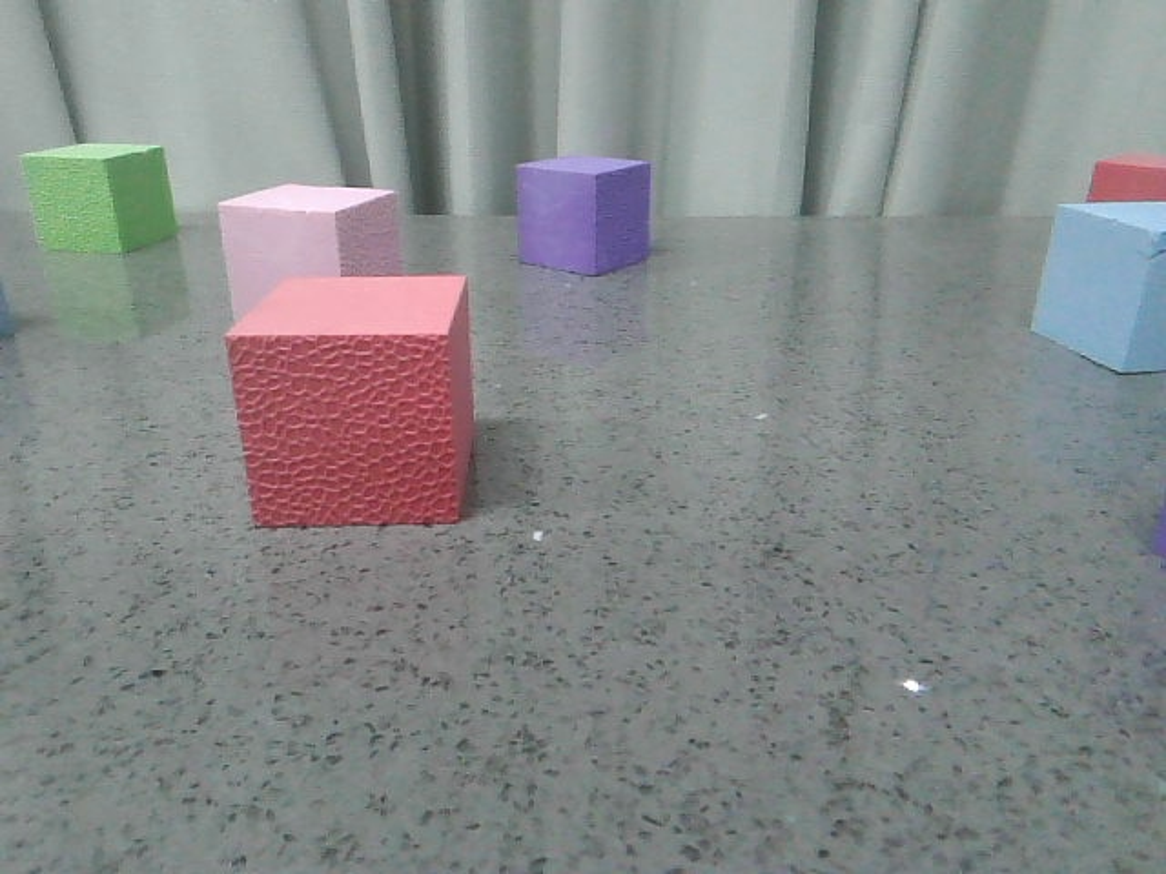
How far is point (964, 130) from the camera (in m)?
0.687
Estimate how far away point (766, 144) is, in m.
0.676
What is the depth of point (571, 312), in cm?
54.6
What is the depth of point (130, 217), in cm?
57.2
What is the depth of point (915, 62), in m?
0.662
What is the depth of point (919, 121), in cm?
67.4
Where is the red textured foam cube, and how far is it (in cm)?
(356, 394), 25.0 cm
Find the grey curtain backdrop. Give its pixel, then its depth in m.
(733, 108), 0.676 m
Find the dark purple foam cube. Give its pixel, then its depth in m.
(589, 217), 0.518 m
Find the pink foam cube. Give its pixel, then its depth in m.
(296, 232), 0.410 m
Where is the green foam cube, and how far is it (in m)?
(84, 199), 0.561 m
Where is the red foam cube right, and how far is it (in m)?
(1110, 181), 0.545 m
